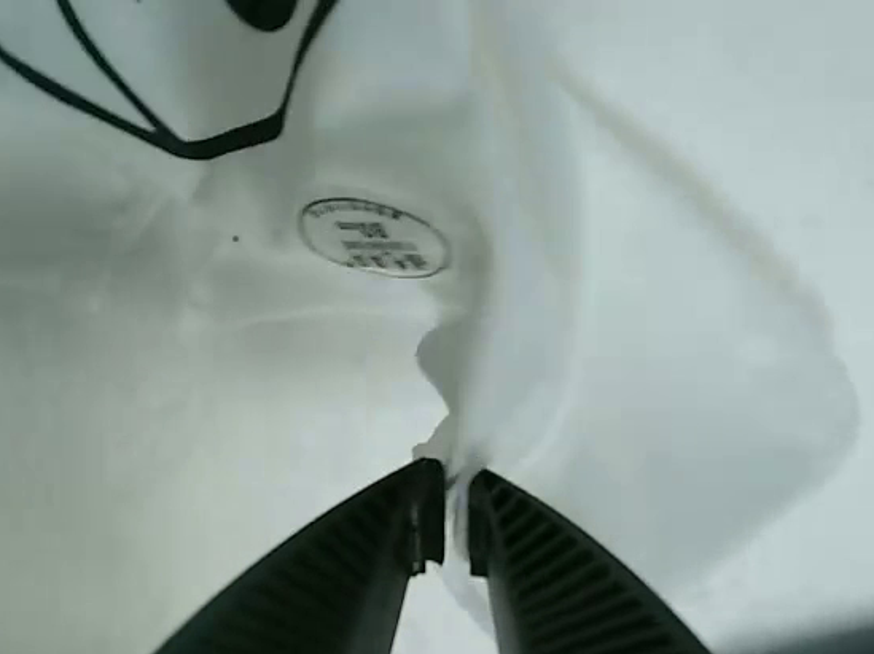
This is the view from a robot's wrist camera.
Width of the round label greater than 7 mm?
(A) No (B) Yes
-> B
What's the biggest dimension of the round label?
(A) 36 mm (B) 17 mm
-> A
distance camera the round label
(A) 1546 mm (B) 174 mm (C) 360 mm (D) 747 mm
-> B
